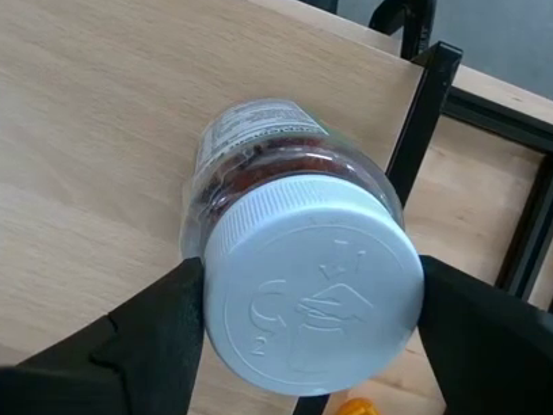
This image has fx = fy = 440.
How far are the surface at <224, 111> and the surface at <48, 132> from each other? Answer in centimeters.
8.0 cm
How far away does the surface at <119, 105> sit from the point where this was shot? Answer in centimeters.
19.6 cm
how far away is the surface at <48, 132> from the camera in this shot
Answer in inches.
7.7 in
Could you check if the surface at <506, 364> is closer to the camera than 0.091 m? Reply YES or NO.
YES
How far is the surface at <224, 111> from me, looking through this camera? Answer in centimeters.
19.3 cm
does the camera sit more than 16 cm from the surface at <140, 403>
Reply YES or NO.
NO
